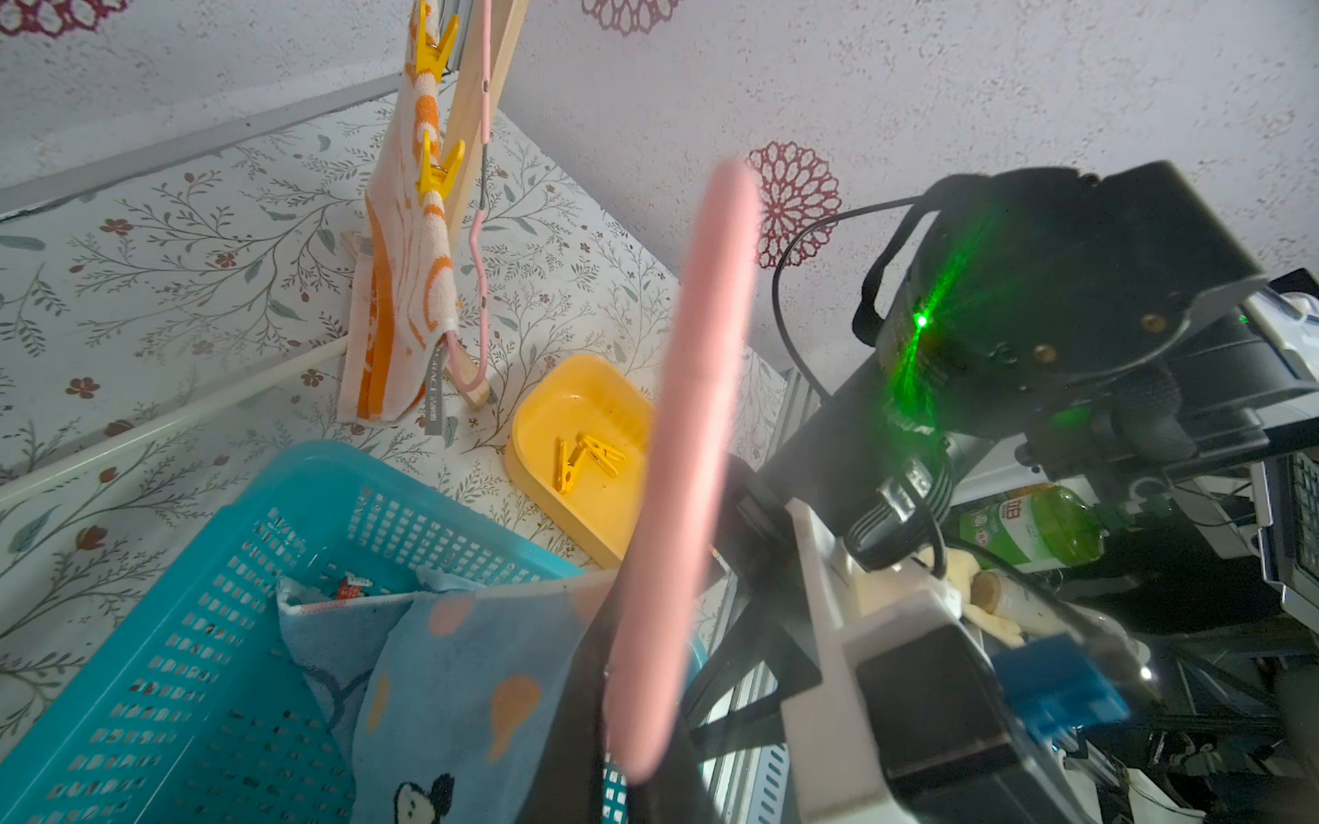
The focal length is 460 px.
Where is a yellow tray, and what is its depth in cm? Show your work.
Pixel: (584, 399)
Endpoints: (544, 509), (649, 401)
Size in the image = √((649 - 544)² + (509 - 401)²) = 151 px
True size ≈ 17.0 cm
Depth = focal length × true size / size in the image = 460 × 17.0 / 151 = 51.8 cm
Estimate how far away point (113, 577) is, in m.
0.304
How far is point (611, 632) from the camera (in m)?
0.081
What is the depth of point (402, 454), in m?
0.418
